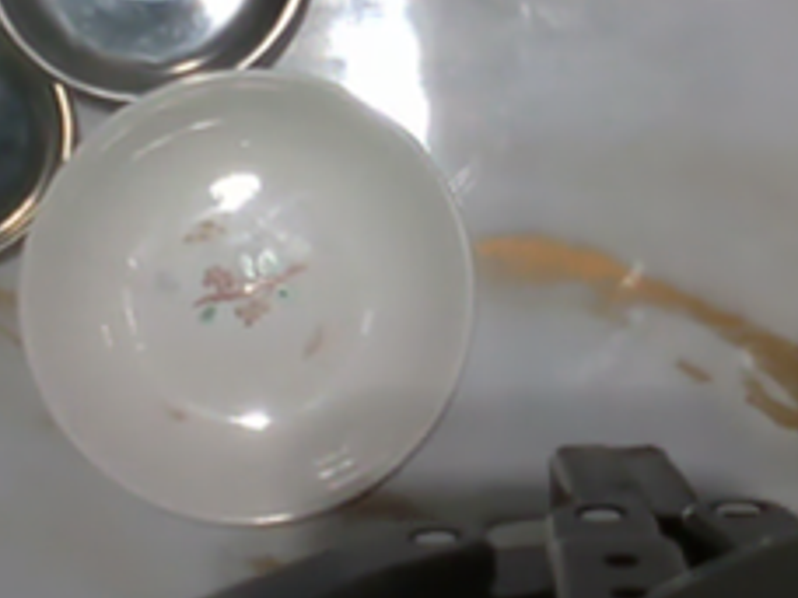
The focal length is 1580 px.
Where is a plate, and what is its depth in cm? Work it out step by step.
Position in the image: (243, 253)
Opposite edges: (22, 299), (470, 299)
Apparent size = 470 - 22 = 448 px
Actual size ~ 10.3 cm
Depth = focal length * actual size / apparent size = 1580 * 10.3 / 448 = 36.3 cm
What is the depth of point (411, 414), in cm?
36.5
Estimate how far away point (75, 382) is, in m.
0.361
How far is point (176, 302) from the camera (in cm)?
36.7
